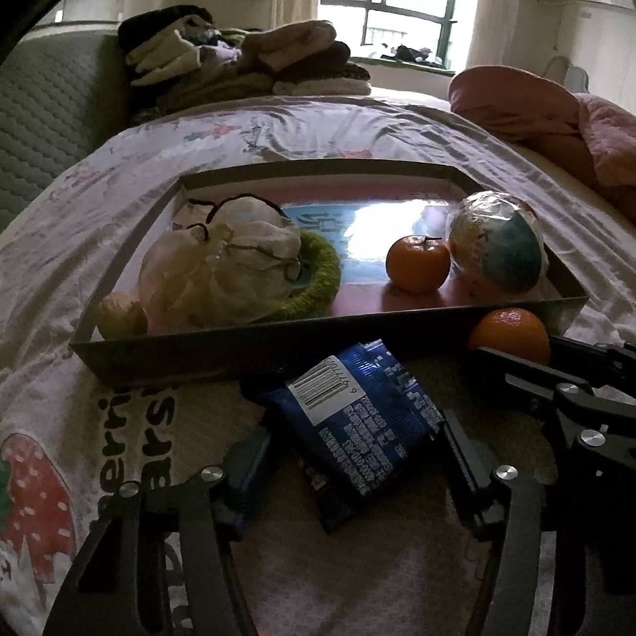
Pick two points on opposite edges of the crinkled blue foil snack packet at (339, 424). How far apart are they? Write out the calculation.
Real size ≈ 5.0 cm
Edge pixels: (297, 450), (415, 379)
Size in pixels = sqrt((415 - 297)^2 + (450 - 379)^2) = 138 px
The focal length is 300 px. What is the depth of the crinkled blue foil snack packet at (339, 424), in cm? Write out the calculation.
Depth = focal length * real size / size in pixels = 300 * 5.0 / 138 = 10.9 cm
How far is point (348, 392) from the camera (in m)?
0.10
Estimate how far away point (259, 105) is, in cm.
57.5
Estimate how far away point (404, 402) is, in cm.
10.5
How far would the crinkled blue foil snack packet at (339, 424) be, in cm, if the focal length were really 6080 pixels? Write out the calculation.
Depth = focal length * real size / size in pixels = 6080 * 5.0 / 138 = 220.3 cm
